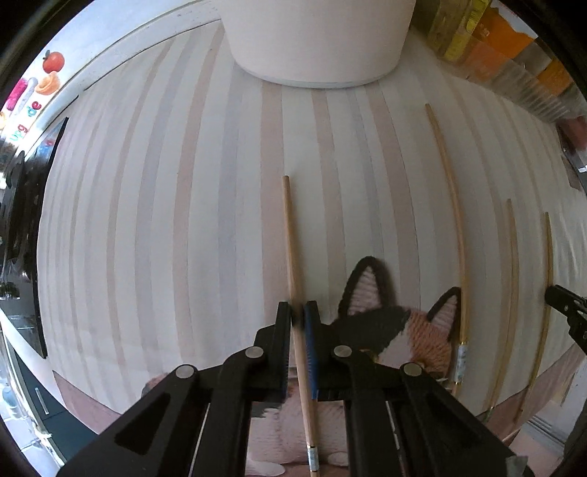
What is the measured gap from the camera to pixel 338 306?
0.382 feet

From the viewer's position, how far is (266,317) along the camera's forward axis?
0.381 feet

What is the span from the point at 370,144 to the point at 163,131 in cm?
14.4

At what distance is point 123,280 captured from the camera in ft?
0.408

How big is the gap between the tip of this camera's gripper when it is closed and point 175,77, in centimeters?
21.0

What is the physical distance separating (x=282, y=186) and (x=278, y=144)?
0.027 m

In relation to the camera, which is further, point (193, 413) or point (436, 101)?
point (436, 101)

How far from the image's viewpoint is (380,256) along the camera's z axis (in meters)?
0.116

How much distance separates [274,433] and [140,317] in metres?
0.118

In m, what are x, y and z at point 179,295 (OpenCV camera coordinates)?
(-0.070, 0.028, 0.119)

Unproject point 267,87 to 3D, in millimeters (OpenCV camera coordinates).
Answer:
(-20, -110, 126)

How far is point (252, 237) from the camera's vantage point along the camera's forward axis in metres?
0.119

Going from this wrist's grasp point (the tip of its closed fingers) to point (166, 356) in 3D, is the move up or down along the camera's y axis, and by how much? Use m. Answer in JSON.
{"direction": "down", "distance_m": 0.037}

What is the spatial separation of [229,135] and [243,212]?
0.052m

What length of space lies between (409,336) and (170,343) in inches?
5.71

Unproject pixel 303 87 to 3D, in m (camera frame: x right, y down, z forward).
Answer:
(0.004, -0.108, 0.125)

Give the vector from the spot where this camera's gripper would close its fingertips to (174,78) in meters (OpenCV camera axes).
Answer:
(-0.106, -0.181, 0.001)

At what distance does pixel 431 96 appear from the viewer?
118 mm

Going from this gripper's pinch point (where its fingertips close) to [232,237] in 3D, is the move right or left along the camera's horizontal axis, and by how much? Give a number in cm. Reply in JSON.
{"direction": "left", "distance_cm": 3.5}

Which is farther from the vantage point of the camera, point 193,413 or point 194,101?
point 194,101

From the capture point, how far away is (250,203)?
120 millimetres

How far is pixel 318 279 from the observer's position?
0.118 m

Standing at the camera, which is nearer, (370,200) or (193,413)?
(193,413)

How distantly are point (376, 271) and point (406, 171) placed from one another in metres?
0.062

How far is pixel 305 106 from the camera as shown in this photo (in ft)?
0.405
